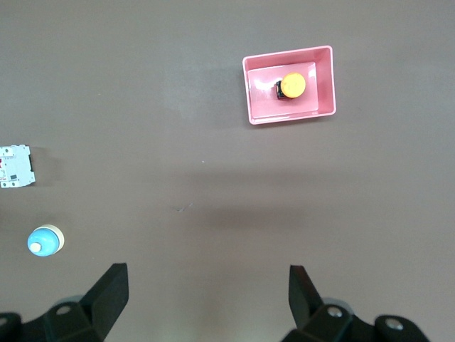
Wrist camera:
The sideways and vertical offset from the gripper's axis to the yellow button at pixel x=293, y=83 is 0.11 meters to the right and 0.17 meters up.
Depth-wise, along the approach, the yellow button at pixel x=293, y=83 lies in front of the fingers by 0.29 meters.
